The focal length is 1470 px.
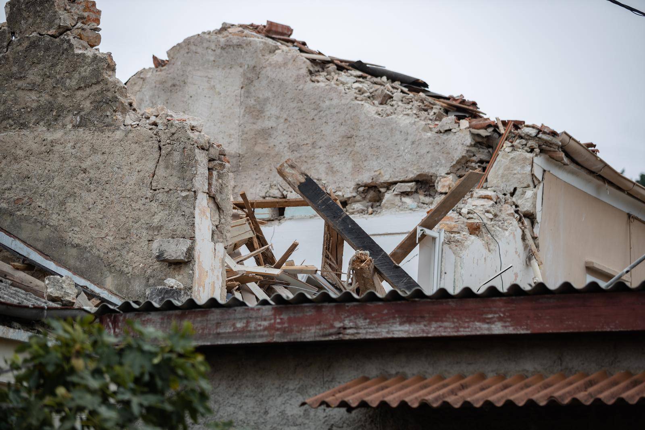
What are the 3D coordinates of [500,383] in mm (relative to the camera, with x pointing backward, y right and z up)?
(-8555, 1038, -980)

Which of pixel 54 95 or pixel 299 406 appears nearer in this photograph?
pixel 299 406

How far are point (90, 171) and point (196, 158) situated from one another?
1.15 m

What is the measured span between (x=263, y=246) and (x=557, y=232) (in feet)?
16.6

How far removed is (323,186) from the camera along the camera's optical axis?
2348 centimetres

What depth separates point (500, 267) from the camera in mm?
18969

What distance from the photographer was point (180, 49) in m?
26.3

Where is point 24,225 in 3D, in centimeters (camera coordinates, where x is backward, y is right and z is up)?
(-1455, -296, -10)

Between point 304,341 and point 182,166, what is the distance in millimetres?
5403

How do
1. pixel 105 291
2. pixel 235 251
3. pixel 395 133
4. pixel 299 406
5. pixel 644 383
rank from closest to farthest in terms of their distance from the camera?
pixel 644 383 < pixel 299 406 < pixel 105 291 < pixel 235 251 < pixel 395 133

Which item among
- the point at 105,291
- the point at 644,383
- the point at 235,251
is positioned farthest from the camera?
the point at 235,251

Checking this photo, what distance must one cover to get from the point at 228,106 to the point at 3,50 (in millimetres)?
10253

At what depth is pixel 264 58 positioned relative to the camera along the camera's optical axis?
82.7ft

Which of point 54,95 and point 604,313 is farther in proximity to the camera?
point 54,95

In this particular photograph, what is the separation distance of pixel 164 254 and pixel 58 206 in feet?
4.89

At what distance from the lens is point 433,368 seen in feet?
30.1

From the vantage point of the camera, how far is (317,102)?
24156 millimetres

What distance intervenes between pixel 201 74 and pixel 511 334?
58.6 ft

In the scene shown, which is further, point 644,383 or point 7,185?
point 7,185

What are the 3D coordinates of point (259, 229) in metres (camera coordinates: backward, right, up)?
(-19.37, -0.83, -0.19)

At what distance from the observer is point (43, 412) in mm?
5953

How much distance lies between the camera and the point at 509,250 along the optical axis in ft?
63.6

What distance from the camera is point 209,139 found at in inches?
581
